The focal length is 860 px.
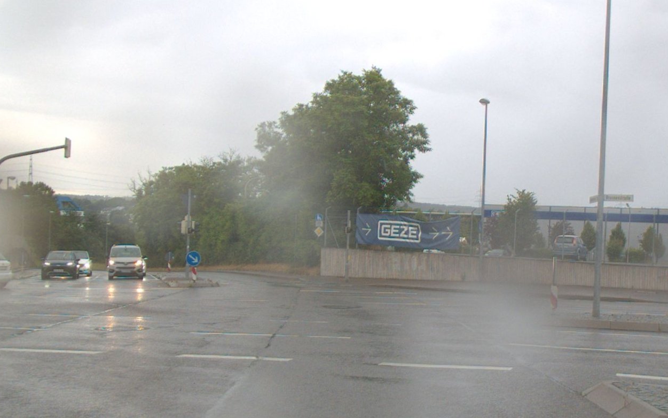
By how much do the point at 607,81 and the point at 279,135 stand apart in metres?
41.2

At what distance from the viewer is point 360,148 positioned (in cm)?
4824

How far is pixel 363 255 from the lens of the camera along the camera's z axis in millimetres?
44821

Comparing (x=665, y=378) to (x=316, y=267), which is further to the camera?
(x=316, y=267)

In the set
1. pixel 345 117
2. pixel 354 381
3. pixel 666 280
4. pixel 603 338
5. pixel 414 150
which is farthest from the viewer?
pixel 414 150

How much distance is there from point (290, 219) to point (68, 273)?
1735 cm

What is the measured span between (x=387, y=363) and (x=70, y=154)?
34.3 meters

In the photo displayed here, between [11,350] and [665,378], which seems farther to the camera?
[11,350]

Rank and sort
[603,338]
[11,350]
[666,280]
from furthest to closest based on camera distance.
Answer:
[666,280] > [603,338] > [11,350]

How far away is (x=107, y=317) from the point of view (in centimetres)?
2021

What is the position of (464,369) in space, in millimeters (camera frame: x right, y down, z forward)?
(1706, 1990, 11111)

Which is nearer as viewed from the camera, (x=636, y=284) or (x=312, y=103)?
(x=636, y=284)

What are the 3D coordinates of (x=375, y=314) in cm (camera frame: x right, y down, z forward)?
(102, 247, 2130)

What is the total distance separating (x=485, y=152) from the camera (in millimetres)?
38940

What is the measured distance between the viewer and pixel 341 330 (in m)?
17.0

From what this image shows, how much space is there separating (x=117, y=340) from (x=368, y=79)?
35.1 metres

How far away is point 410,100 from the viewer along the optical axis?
167 ft

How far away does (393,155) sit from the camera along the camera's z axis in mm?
48295

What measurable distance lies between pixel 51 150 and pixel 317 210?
15.4m

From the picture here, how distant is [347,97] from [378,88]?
183cm

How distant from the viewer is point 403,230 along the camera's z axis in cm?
4297

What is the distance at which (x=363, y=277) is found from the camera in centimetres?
4473

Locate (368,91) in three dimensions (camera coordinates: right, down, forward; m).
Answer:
(1.98, -6.39, 49.51)
